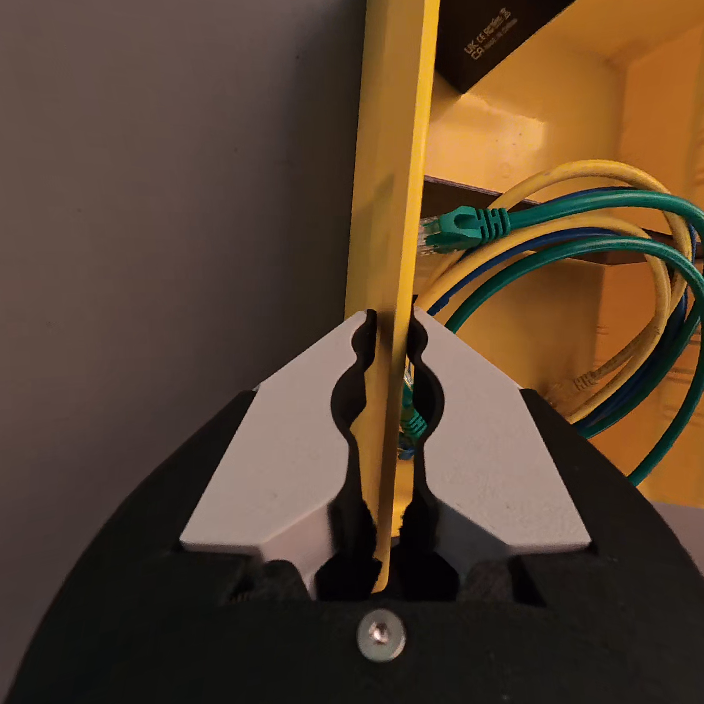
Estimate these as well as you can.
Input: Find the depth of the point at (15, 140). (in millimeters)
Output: 176 millimeters
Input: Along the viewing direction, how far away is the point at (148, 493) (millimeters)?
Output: 77 millimeters
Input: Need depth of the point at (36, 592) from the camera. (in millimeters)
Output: 196 millimeters
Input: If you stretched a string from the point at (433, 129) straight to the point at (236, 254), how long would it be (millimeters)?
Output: 122 millimeters
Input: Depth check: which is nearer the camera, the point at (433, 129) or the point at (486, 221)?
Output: the point at (486, 221)
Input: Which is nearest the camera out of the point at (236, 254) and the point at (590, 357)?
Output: the point at (236, 254)
